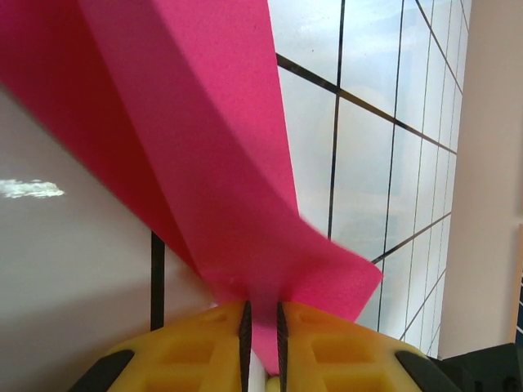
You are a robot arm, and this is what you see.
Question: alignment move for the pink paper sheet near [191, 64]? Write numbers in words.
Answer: left by two centimetres / up by seven centimetres

